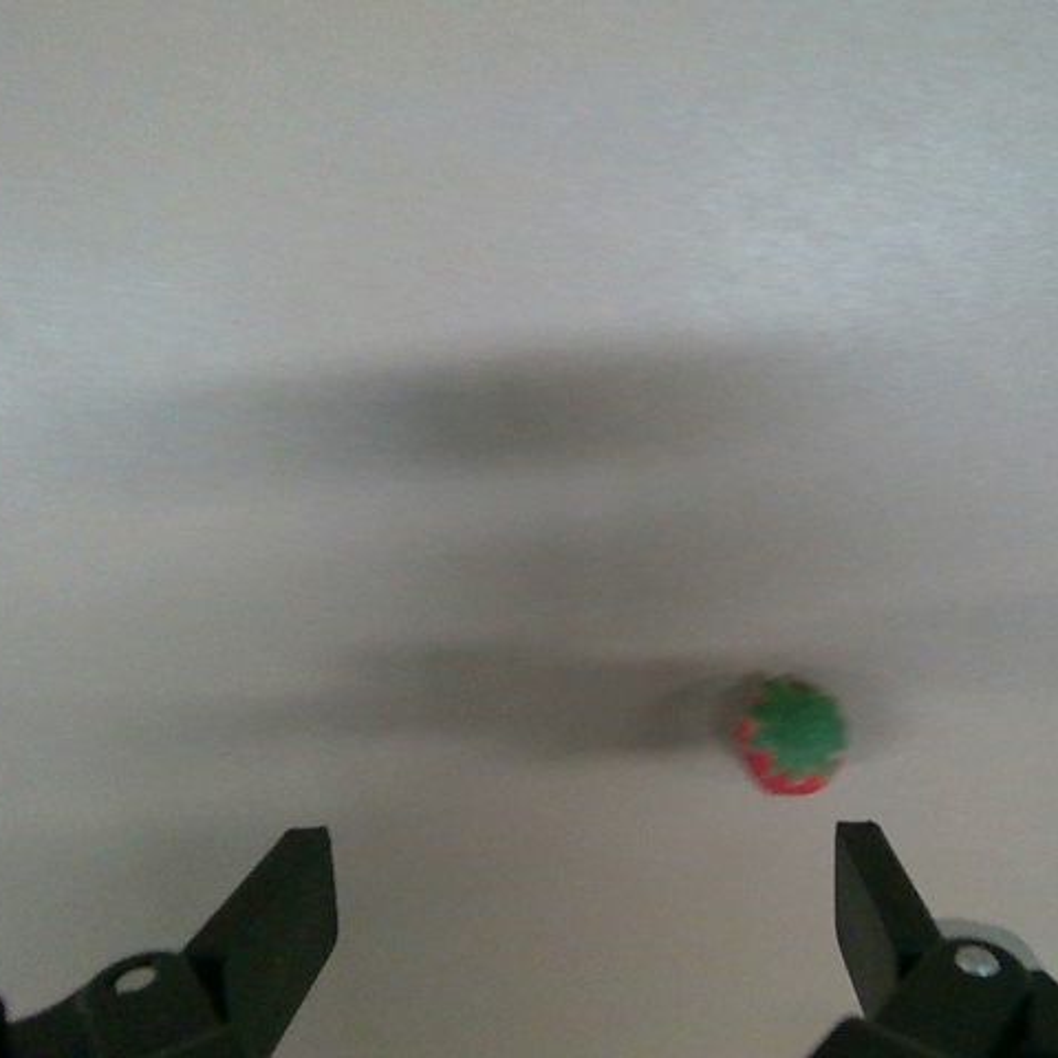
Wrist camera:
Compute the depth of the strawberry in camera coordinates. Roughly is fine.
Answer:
Maybe 253 mm.
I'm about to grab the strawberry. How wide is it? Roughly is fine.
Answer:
Best guess: 32 mm.
